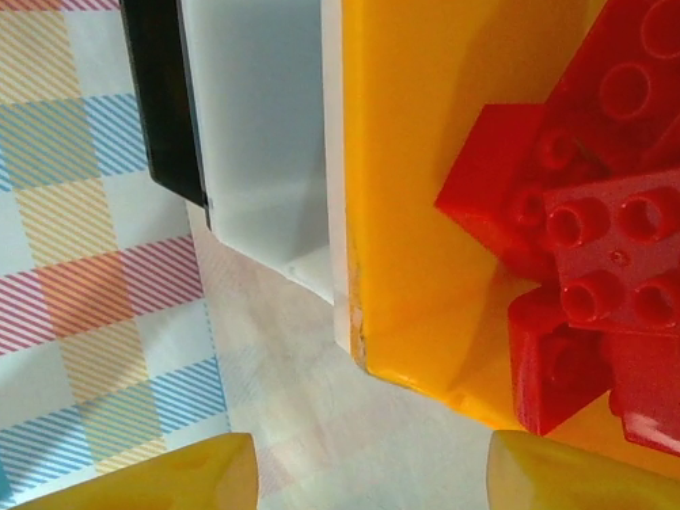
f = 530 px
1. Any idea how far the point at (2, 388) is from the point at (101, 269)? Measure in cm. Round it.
roughly 17 centimeters
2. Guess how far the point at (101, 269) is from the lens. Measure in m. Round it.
Looks like 0.63 meters.
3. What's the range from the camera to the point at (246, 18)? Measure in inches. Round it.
Somewhere near 9 inches.
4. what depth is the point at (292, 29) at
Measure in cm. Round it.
23 centimeters, roughly.
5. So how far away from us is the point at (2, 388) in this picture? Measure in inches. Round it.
It's roughly 24 inches from the lens.
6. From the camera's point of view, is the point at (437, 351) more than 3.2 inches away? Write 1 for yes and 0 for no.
1
